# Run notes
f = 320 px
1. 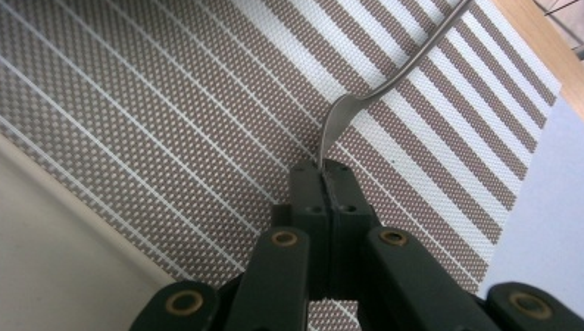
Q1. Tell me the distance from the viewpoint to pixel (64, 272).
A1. Pixel (64, 272) sits about 85 mm away.

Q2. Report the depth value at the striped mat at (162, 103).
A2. It's about 109 mm away.

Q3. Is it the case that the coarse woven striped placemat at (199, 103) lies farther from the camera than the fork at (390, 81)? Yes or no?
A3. no

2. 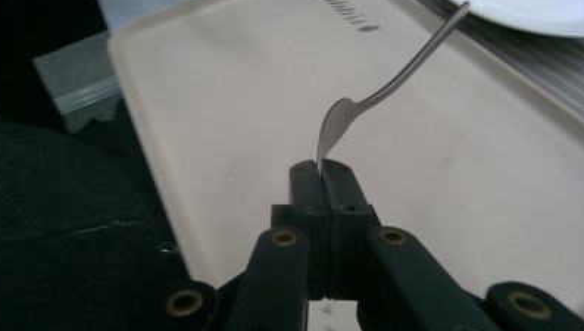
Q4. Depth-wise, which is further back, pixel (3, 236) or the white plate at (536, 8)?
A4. The farther one is the white plate at (536, 8).

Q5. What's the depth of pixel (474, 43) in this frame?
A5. The depth is 255 mm.

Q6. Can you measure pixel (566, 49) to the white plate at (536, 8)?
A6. 51 mm or so.

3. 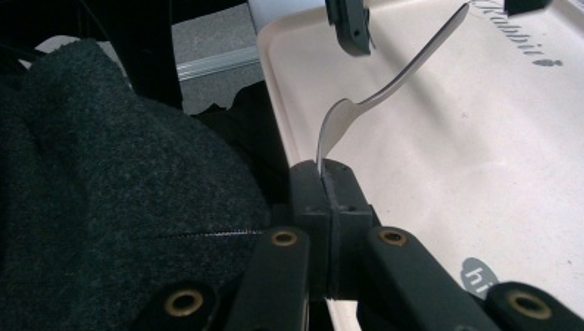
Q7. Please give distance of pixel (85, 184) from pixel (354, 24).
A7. It comes to 176 mm.

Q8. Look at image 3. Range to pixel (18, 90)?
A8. Depth: 241 mm.

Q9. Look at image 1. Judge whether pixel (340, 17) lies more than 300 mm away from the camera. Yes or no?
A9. no

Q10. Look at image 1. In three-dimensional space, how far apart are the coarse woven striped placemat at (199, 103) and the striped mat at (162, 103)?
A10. Close to 12 mm.

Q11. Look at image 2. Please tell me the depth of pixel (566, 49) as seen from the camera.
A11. Roughly 267 mm from the viewpoint.

